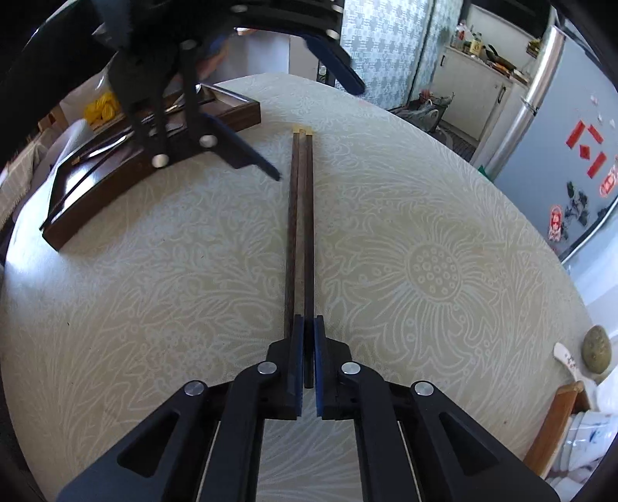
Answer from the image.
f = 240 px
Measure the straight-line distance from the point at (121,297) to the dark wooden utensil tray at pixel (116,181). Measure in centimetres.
12.3 cm
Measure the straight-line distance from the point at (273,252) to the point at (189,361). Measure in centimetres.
8.7 cm
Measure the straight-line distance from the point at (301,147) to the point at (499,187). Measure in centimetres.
69.5 cm
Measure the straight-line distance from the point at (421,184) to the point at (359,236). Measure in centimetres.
10.0 cm
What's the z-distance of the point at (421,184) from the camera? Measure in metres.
0.202 m
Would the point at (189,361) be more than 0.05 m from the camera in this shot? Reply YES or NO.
YES
